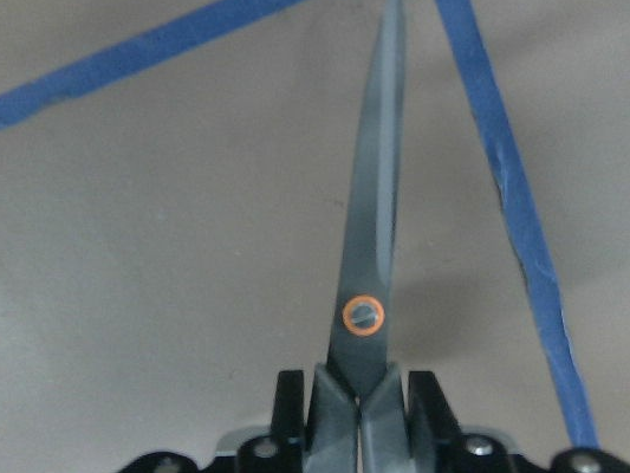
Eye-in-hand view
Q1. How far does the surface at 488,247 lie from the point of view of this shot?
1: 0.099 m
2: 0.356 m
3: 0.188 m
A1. 3

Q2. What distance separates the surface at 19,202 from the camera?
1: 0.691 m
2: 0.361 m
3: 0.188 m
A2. 3

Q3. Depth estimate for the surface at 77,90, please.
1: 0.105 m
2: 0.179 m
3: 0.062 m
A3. 2

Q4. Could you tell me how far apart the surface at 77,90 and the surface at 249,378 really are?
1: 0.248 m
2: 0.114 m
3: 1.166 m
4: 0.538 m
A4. 2

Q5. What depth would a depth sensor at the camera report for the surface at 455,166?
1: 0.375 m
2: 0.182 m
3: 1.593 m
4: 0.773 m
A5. 2

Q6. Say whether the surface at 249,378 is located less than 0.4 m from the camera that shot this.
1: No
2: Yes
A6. 2

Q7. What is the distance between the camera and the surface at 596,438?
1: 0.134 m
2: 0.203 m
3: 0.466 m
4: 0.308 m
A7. 2

